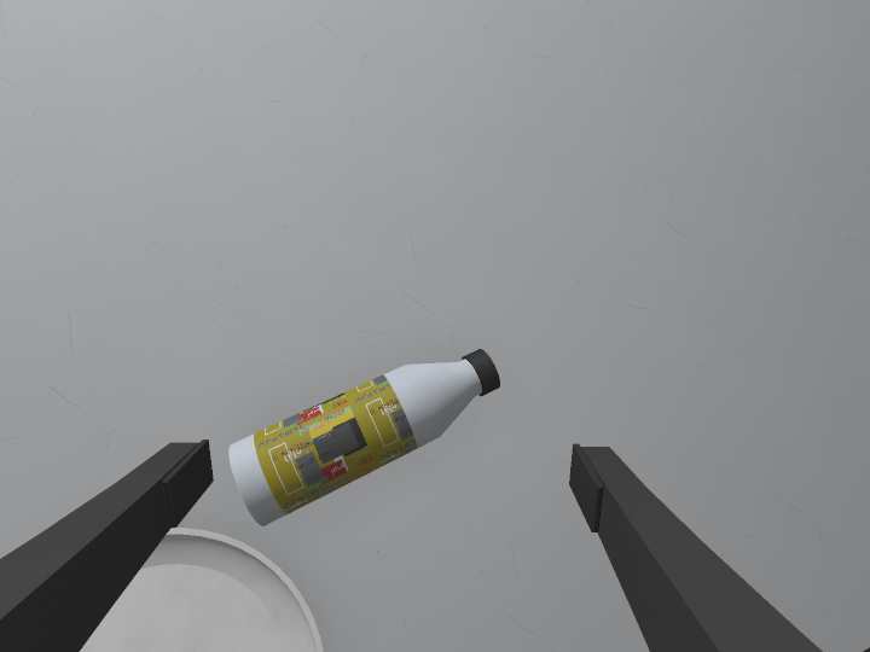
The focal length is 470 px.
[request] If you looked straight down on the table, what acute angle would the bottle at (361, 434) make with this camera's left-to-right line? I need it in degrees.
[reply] 26
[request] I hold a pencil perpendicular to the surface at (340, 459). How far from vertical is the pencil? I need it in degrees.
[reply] 21
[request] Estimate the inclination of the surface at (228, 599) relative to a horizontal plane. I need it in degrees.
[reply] 0
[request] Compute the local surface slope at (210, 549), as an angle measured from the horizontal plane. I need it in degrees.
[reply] 22
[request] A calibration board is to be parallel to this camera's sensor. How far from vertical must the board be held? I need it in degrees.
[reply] 75
